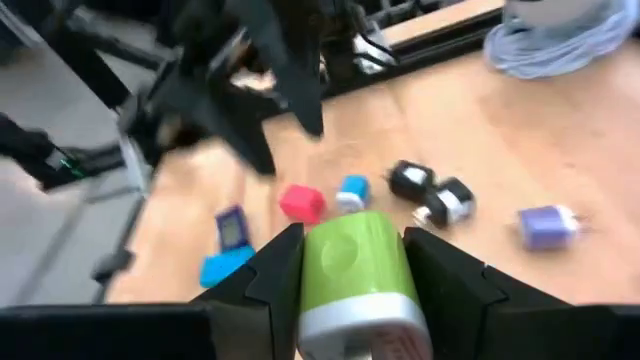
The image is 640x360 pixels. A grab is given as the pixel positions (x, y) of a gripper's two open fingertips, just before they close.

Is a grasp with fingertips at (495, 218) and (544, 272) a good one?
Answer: No

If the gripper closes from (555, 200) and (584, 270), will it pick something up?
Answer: Yes

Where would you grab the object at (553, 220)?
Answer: [[508, 237], [584, 229]]

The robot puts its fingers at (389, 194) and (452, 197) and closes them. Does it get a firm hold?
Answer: No

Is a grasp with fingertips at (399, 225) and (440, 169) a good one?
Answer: Yes

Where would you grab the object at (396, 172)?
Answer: [[403, 228], [440, 170]]

